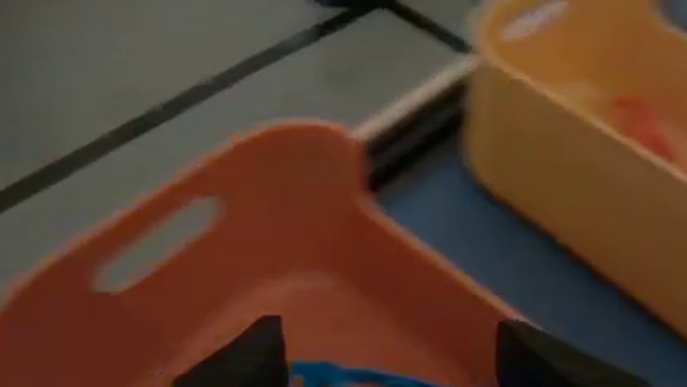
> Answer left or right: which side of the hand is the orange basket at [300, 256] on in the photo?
left
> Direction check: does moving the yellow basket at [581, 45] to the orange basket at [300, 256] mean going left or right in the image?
left
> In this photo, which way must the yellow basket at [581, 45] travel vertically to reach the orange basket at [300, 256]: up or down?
down
